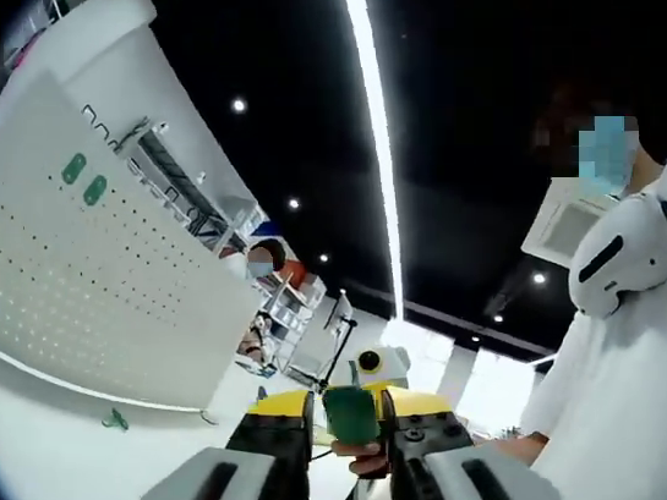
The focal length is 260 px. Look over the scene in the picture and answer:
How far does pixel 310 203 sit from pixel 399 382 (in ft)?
12.569

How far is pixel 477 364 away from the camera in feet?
15.624

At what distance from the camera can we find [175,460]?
0.263 metres

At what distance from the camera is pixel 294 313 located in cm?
467.6

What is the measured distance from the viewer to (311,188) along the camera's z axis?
3.606 meters

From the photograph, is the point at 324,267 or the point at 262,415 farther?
the point at 324,267

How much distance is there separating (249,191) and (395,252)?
227.2 centimetres

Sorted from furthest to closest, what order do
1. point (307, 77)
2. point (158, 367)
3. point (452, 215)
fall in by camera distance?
1. point (452, 215)
2. point (307, 77)
3. point (158, 367)

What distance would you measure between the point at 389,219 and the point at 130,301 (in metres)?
2.523

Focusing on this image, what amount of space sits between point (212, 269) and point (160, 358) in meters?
0.222

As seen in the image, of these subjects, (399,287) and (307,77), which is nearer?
(307,77)

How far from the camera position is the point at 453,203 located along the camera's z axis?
261.9 cm

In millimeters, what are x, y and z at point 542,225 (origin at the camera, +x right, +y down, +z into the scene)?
(1638, -230, 1540)

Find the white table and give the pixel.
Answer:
[54,459]

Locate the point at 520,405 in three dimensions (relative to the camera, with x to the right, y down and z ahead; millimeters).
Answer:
(4124, 3346, 3791)

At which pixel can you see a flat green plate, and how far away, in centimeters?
(350,412), 9.8 centimeters

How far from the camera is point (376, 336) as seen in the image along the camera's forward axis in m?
5.866

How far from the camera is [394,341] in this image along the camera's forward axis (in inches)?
225.46

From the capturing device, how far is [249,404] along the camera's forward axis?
0.809 meters

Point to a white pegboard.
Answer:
(80, 287)
